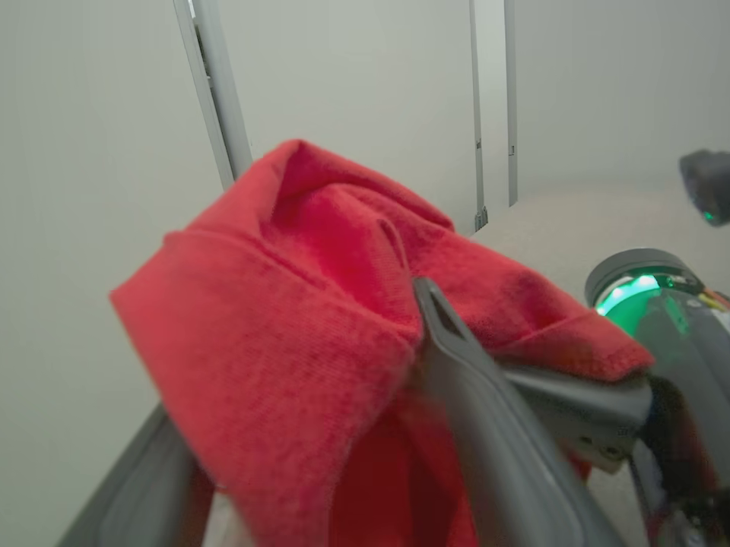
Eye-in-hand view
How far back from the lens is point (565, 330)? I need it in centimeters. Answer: It's 10.2 centimeters away.
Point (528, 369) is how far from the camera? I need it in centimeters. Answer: I'd estimate 10.5 centimeters.
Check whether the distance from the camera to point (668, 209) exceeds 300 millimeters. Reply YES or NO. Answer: YES.
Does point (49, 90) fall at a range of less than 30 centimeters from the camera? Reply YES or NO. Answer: NO.
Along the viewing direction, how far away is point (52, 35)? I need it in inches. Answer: It's about 16.2 inches away.
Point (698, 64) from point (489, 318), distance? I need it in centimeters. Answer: ~118.3 centimeters
